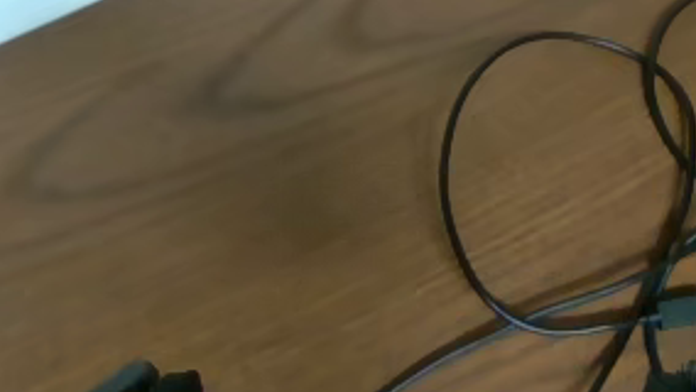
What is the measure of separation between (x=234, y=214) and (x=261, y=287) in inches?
1.77

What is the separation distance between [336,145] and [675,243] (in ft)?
0.621

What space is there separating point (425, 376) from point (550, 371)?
0.061 meters

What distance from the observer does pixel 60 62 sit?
0.494 meters

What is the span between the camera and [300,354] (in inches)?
16.01

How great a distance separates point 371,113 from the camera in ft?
1.497

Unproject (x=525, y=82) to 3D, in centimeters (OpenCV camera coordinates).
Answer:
(10.4, -6.6, 45.3)

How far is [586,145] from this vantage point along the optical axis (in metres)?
0.432

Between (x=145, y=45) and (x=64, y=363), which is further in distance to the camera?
(x=145, y=45)

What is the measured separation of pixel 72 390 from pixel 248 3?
241 millimetres

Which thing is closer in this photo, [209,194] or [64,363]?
[64,363]

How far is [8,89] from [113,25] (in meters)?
0.072

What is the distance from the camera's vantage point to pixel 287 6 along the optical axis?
1.615 ft

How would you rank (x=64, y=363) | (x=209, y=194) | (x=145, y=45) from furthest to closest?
(x=145, y=45) → (x=209, y=194) → (x=64, y=363)

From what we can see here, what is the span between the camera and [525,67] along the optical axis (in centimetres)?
45.7

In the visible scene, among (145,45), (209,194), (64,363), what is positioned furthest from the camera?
(145,45)

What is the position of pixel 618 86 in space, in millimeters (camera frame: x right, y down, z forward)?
(157, -63, 445)

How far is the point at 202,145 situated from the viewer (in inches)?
18.09

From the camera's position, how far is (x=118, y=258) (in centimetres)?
43.9

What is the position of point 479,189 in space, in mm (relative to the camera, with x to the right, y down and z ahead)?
(72, -4, 430)

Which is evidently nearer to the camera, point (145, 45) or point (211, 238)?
point (211, 238)

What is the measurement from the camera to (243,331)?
1.360 feet
